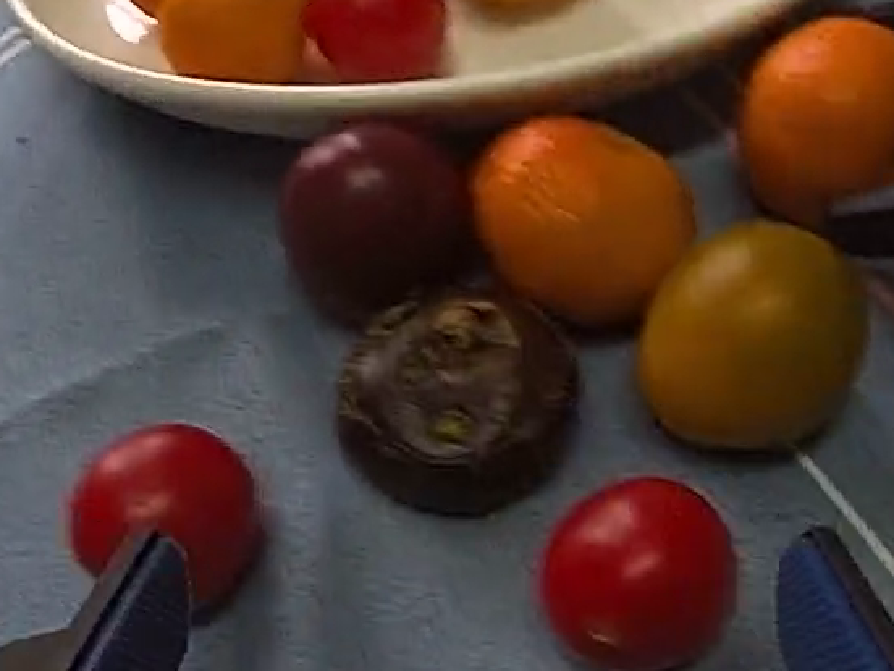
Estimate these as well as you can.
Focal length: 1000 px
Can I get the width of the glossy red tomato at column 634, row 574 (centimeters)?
3.0 centimeters, roughly.

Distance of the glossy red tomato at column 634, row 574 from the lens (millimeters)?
I'd say 134 millimeters.

